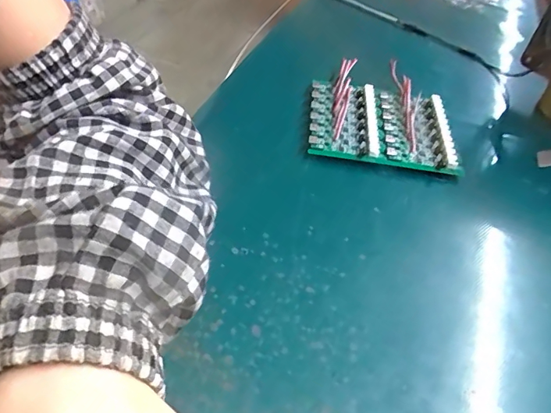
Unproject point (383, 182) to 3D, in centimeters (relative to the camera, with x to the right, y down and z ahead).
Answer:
(8.5, -1.9, 35.0)

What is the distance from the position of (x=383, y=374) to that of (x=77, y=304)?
6.52 inches

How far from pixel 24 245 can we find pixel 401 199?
0.256 meters

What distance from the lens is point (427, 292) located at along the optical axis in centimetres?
28.1

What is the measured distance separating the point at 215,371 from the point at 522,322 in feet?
0.612

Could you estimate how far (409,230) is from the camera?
0.317 metres

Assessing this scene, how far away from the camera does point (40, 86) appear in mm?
244

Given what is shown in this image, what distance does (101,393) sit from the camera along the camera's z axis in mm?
150

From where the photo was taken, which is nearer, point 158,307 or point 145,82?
point 158,307

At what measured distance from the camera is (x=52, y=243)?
170 millimetres

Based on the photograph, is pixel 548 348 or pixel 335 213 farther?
pixel 335 213

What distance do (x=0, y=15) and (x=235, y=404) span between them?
22.5 centimetres

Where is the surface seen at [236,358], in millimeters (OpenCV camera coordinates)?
(-21, 82, 243)

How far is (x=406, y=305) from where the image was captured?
0.275 meters

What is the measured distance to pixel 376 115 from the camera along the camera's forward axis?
0.381 metres

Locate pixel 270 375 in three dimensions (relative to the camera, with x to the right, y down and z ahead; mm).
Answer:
(-3, 91, 240)

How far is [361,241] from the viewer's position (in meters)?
0.307

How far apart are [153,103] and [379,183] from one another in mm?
179

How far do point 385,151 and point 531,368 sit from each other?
0.595 feet

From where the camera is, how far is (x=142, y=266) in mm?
178

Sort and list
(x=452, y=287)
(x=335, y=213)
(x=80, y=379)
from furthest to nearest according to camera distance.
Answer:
1. (x=335, y=213)
2. (x=452, y=287)
3. (x=80, y=379)

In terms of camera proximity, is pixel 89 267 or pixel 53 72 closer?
pixel 89 267

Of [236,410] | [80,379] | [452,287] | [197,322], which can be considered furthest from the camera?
[452,287]
